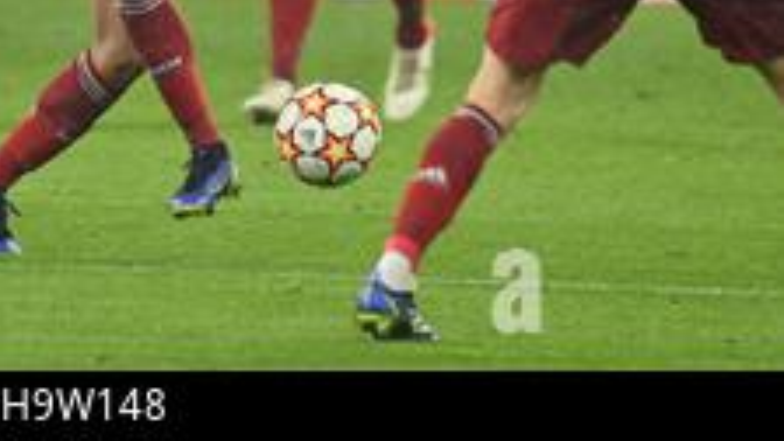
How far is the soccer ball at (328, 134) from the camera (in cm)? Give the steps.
Endpoints: (273, 134), (382, 134)
Real size ≈ 28.0 cm
Size in the image = 382 − 273 = 109 px
Focal length ≈ 7340 px
Depth = focal length × real size ÷ size in the image = 7340 × 28.0 ÷ 109 = 1885.5 cm
